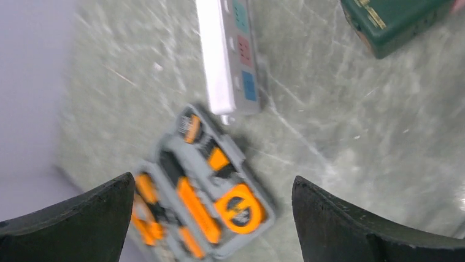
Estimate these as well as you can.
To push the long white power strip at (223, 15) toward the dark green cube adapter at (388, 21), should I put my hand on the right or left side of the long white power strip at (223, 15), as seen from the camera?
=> left
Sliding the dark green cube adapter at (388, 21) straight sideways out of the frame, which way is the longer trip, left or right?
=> left
